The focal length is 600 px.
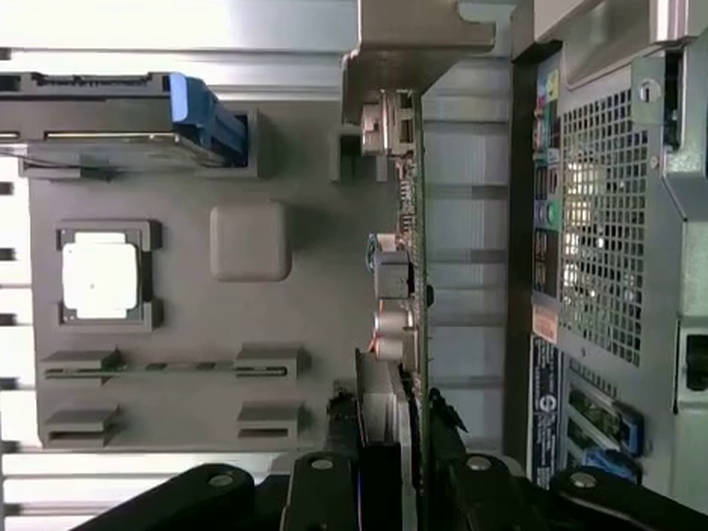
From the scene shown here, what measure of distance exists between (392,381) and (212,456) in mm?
269

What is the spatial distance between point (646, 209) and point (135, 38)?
0.299m

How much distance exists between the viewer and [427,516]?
4.94 inches

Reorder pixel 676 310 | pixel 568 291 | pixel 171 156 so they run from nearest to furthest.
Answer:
pixel 676 310 < pixel 171 156 < pixel 568 291

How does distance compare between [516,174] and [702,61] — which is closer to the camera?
[702,61]

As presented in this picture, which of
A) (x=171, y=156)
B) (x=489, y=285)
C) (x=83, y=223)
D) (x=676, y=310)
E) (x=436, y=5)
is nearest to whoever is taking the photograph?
(x=436, y=5)

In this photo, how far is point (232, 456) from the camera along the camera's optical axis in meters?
0.378

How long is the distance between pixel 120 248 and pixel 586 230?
25.1cm

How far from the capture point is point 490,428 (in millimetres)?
378

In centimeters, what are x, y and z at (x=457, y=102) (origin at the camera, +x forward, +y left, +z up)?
(36.0, -6.4, 10.0)

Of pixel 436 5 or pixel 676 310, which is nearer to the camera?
pixel 436 5

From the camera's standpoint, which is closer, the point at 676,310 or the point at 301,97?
the point at 676,310

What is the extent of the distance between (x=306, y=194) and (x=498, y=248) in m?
0.123

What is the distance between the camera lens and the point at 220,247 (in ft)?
0.720

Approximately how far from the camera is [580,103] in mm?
284

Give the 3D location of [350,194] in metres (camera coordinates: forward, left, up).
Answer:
(0.358, 0.002, 0.043)

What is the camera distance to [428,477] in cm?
12.5

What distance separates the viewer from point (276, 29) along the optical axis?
0.353 metres

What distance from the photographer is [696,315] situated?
8.00 inches

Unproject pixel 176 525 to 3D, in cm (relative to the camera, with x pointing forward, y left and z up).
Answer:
(9.0, 2.6, -3.8)

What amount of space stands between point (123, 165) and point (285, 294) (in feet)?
0.385

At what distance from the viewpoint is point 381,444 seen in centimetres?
12.9

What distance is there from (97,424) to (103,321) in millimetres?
58
